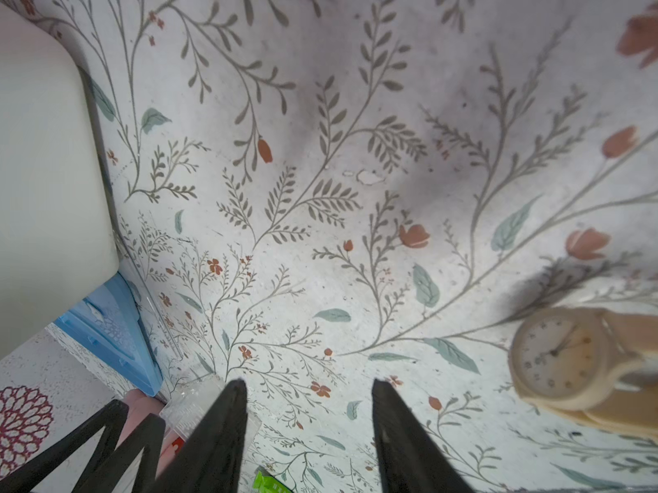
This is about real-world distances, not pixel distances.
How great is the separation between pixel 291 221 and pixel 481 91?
0.314ft

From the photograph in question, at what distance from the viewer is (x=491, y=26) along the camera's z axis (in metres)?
0.082

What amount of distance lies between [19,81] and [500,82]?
0.219 m

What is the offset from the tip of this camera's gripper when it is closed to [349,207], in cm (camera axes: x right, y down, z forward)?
(1.7, -6.6, 3.5)

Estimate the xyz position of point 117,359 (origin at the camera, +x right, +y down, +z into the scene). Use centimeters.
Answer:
(-33.9, 16.9, 42.0)

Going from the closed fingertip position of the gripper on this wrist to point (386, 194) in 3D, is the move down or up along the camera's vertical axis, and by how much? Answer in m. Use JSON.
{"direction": "up", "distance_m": 0.069}

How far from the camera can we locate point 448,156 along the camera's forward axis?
10.4cm

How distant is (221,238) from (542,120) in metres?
0.168

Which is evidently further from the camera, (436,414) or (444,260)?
(436,414)

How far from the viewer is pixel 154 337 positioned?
0.323m

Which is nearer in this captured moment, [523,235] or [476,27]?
[476,27]

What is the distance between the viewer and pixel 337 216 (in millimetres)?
136

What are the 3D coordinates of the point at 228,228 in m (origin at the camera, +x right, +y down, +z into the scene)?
(-0.065, -0.011, 0.172)

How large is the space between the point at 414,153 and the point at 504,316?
0.079 metres

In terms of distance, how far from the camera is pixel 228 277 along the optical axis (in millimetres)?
199

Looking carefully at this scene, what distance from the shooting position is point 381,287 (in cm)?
14.6

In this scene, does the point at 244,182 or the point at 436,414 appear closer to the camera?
the point at 244,182

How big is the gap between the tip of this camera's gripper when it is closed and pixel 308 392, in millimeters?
152

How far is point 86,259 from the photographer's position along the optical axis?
0.211 m

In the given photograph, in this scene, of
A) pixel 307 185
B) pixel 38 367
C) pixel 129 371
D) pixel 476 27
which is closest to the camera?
pixel 476 27

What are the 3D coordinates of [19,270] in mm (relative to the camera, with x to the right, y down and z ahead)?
(-200, 15, 164)

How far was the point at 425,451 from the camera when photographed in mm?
66

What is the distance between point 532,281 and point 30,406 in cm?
95.8

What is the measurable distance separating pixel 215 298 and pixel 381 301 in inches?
5.50

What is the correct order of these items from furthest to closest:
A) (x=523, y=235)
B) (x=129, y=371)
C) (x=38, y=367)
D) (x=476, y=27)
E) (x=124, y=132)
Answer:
1. (x=38, y=367)
2. (x=129, y=371)
3. (x=124, y=132)
4. (x=523, y=235)
5. (x=476, y=27)

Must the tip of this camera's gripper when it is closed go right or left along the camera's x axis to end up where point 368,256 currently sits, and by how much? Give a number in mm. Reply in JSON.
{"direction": "right", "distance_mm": 27}

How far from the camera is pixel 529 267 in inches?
4.43
